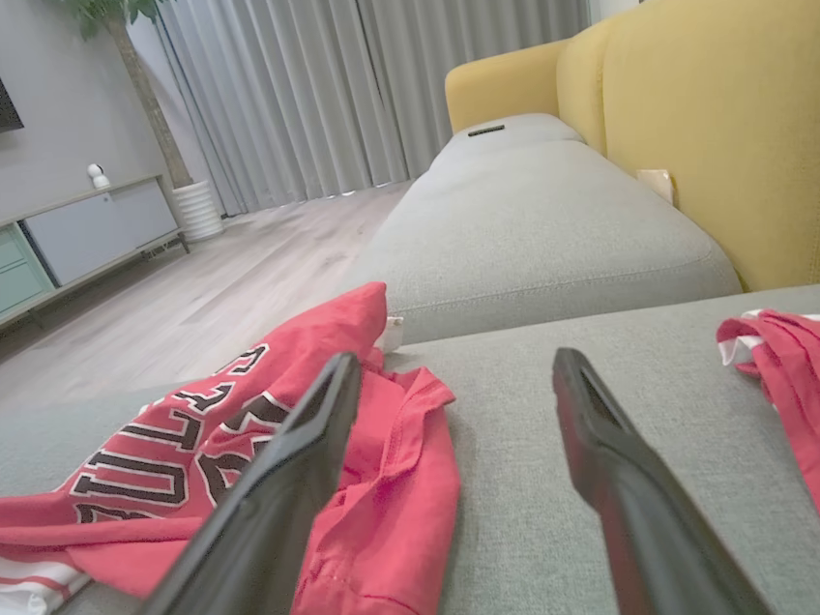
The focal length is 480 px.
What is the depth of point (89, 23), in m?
2.701
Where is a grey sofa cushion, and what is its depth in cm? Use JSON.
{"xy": [529, 239], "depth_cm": 66.4}
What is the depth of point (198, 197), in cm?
316.6
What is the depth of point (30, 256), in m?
1.989
